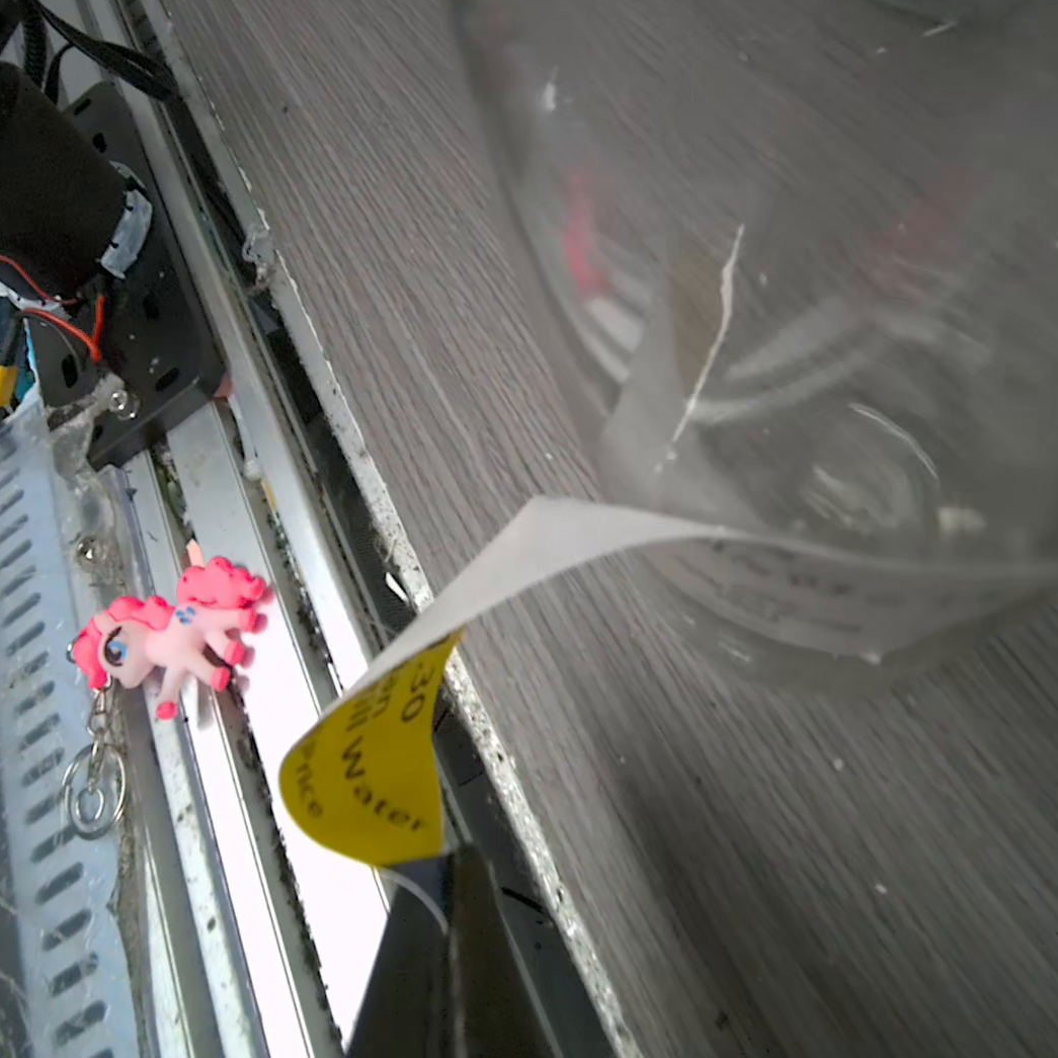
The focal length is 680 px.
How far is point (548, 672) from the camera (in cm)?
16.7
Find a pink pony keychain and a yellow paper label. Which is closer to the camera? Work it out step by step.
Pink pony keychain: pixel (146, 637), depth ≈ 19.5 cm
Yellow paper label: pixel (355, 776), depth ≈ 9.7 cm
Depths: 9.7 < 19.5
Answer: yellow paper label
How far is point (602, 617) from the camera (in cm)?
16.6
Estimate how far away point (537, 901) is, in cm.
15.4
